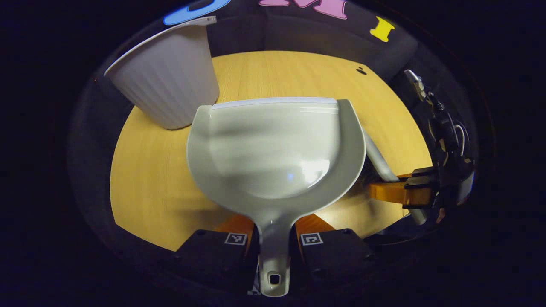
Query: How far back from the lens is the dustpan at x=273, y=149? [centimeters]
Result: 14.2 centimeters
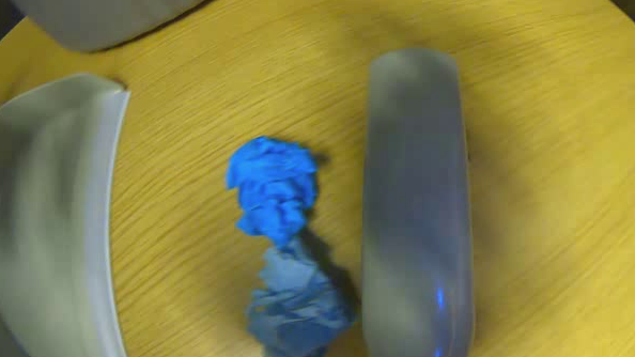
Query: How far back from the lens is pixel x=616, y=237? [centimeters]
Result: 12.7 centimeters
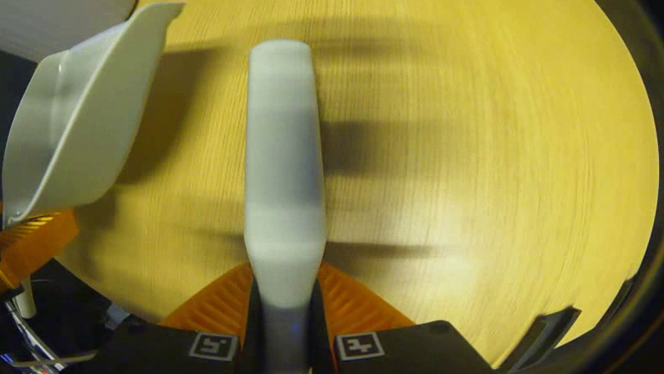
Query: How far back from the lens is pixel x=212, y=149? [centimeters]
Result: 15.7 centimeters
